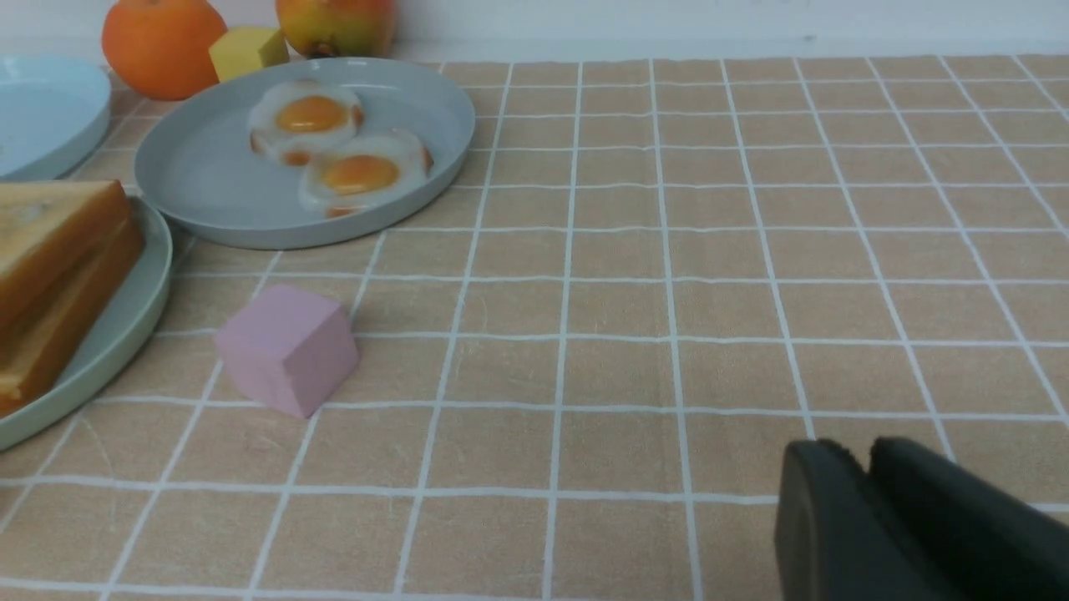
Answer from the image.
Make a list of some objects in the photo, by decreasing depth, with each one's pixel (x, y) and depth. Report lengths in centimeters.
- light blue plate: [54, 110], 49.0 cm
- yellow cube: [240, 52], 48.0 cm
- orange fruit: [159, 48], 47.4 cm
- fried egg: [293, 122], 45.8 cm
- gray plate: [196, 166], 43.5 cm
- fried egg: [363, 172], 41.3 cm
- light green plate: [134, 311], 34.4 cm
- toasted bread slice: [46, 228], 32.2 cm
- toasted bread slice: [37, 348], 30.8 cm
- pink cube: [290, 349], 28.0 cm

